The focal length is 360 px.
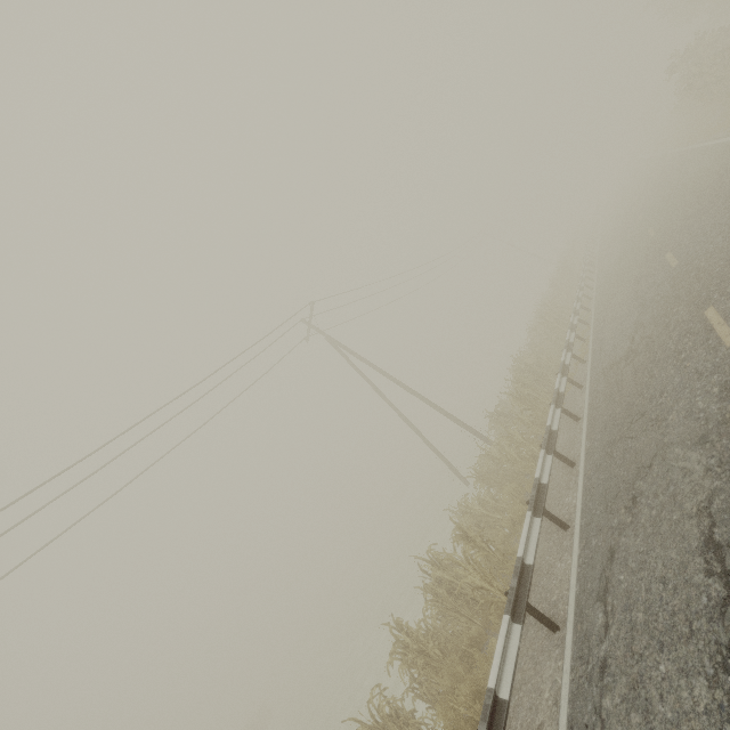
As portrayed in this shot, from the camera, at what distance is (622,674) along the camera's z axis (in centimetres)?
395

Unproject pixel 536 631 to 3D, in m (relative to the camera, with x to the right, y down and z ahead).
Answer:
(2.91, 4.51, 6.18)

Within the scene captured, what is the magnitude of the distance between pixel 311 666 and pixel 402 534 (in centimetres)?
1509

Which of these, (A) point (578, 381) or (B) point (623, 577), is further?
(A) point (578, 381)

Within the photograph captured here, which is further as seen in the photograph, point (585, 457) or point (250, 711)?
point (250, 711)

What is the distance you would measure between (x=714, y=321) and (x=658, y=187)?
1951cm

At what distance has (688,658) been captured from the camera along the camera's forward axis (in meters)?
3.39

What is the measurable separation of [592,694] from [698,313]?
22.8 feet

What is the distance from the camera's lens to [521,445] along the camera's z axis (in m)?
11.4

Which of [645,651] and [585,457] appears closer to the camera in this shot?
[645,651]

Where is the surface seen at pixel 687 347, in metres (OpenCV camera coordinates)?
(6.02, -0.33, 6.82)

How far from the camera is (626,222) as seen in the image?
22938 mm

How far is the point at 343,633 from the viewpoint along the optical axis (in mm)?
30531

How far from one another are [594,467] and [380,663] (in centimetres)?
1518

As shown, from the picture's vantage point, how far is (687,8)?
1091 inches

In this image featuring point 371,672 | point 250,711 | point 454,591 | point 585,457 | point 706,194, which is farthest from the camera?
point 250,711

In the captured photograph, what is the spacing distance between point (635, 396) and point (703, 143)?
18.6 metres

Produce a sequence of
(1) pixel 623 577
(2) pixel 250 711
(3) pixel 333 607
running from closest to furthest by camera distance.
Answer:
(1) pixel 623 577, (3) pixel 333 607, (2) pixel 250 711

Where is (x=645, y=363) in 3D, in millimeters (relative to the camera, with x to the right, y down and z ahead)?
(6203, -38, 8086)
